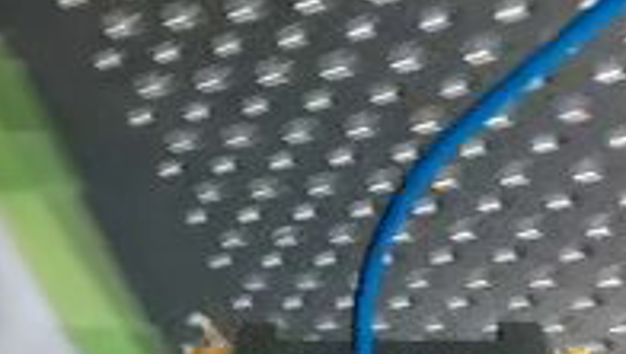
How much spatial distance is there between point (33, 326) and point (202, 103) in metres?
0.154

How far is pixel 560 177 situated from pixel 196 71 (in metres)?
0.106

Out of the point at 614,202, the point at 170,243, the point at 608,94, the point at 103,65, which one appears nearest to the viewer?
the point at 608,94

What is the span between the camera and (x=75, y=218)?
338 millimetres

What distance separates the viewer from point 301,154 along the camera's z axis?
0.931 feet

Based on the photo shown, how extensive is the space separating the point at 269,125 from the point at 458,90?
0.191 ft

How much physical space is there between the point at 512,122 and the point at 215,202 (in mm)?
103

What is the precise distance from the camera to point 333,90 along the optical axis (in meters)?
0.266

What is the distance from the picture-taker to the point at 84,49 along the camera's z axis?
0.937 ft

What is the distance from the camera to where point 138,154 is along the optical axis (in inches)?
12.07

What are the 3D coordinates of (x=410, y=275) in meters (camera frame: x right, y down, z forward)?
(0.031, 0.031, 0.302)

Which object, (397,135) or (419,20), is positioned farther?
(397,135)

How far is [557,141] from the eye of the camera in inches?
10.01

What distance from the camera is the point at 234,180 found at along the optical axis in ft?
0.984

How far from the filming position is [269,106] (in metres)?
0.279

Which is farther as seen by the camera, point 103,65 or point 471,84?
point 103,65

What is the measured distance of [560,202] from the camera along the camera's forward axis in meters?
0.265

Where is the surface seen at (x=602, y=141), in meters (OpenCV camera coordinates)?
(0.075, -0.009, 0.247)

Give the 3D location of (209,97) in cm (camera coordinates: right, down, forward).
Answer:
(-3.0, -2.3, 28.2)

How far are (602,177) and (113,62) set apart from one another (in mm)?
143

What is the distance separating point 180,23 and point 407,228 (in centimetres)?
9.0

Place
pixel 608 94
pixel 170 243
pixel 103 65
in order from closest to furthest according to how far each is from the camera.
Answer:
1. pixel 608 94
2. pixel 103 65
3. pixel 170 243
